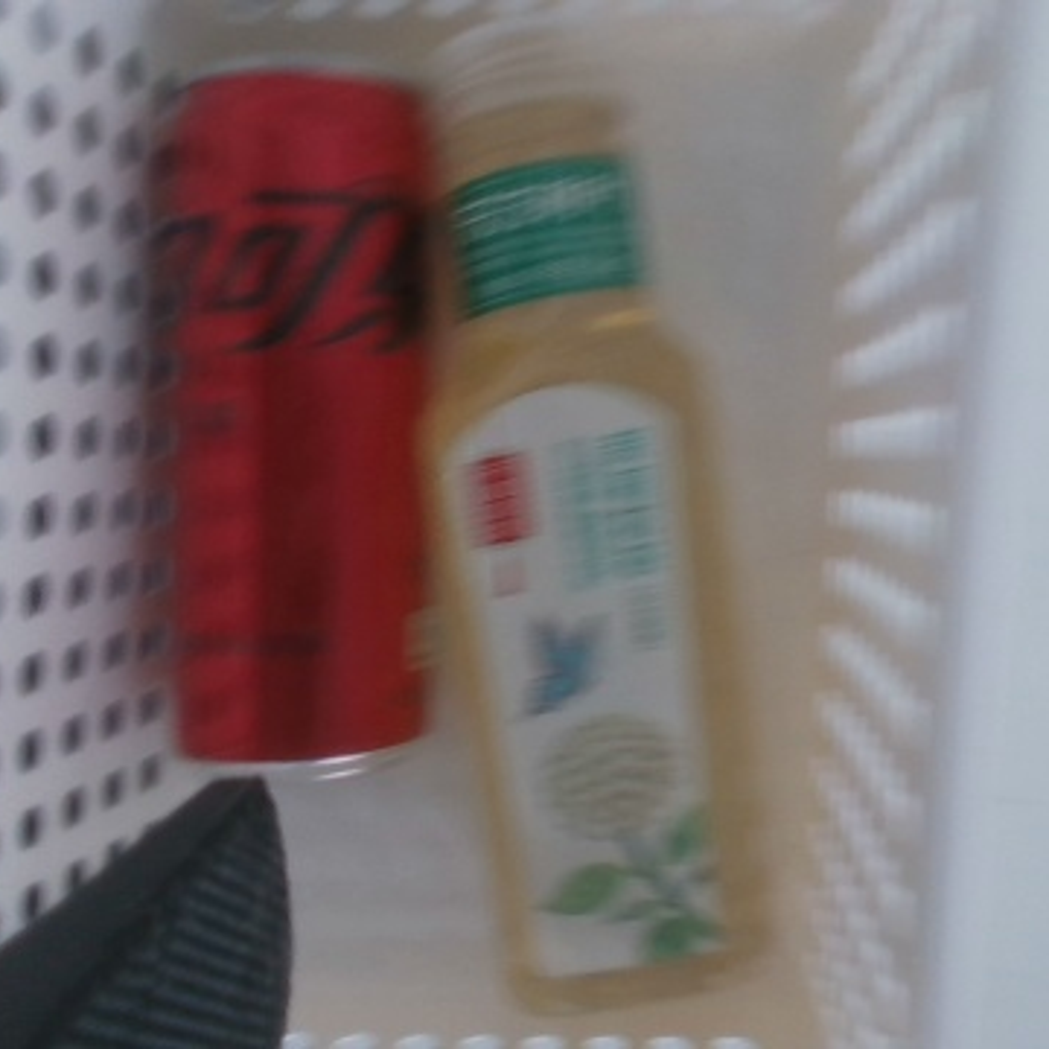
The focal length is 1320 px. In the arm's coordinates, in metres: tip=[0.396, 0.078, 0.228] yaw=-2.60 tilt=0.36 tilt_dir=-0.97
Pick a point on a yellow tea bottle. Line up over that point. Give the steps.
Yellow tea bottle: at (587, 610)
Where the gripper would land: (699, 685)
Offset right in the picture: about -0.020 m
Offset up in the picture: about 0.015 m
Picture right, in the arm's axes = (cos(yaw), sin(yaw)) = (cos(-2.60), sin(-2.60)) = (-0.857, -0.516)
Picture up, in the arm's axes = (-sin(yaw), cos(yaw)) = (0.516, -0.857)
Move = offset right * picture right + offset up * picture up = -0.020 * (-0.857, -0.516) + 0.015 * (0.516, -0.857) = (0.025, -0.003) m
Goal = tip + move = (0.396, 0.078) + (0.025, -0.003) = (0.421, 0.075) m
Distance to move = sqrt(0.025^2 + (-0.003)^2) = 0.025 m
Lined up before the move (within 0.02 m)? 0.025 >= 0.02, so no
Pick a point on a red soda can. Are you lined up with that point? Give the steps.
Red soda can: at (292, 438)
Where the gripper would land: (699, 685)
Offset right in the picture: about -0.073 m
Offset up in the picture: about 0.049 m
Picture right, in the arm's axes = (cos(yaw), sin(yaw)) = (cos(-2.60), sin(-2.60)) = (-0.857, -0.516)
Picture up, in the arm's axes = (-sin(yaw), cos(yaw)) = (0.516, -0.857)
Move = offset right * picture right + offset up * picture up = -0.073 * (-0.857, -0.516) + 0.049 * (0.516, -0.857) = (0.088, -0.004) m
Goal = tip + move = (0.396, 0.078) + (0.088, -0.004) = (0.484, 0.074) m
Distance to move = sqrt(0.088^2 + (-0.004)^2) = 0.088 m
Lined up (within 0.02 m)? 0.088 >= 0.02, so no
